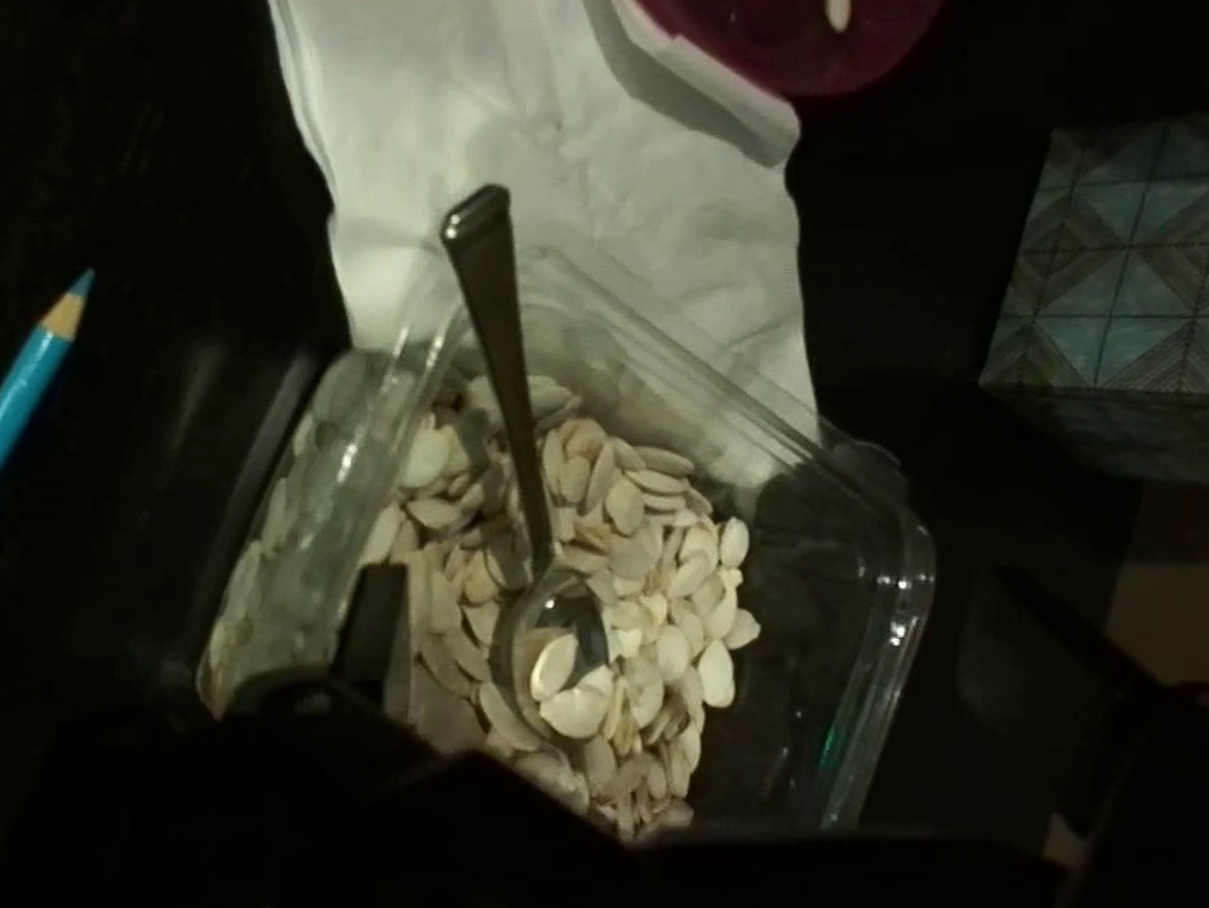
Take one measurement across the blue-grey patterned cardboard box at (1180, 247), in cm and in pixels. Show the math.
True size ≈ 14.5 cm
Opposite edges: (1180, 120), (1180, 481)
Size in the image = 481 − 120 = 361 px
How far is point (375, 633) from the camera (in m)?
0.134
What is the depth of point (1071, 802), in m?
0.131
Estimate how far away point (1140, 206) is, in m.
0.390
